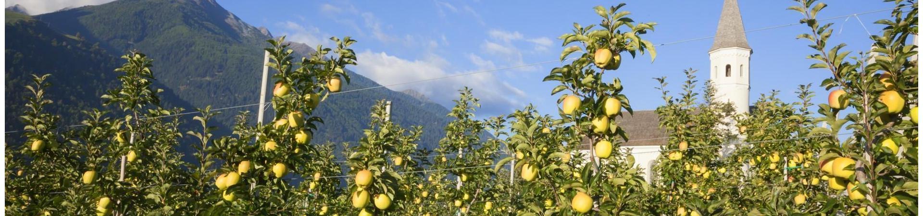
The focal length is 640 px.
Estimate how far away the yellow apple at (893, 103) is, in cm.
324.8
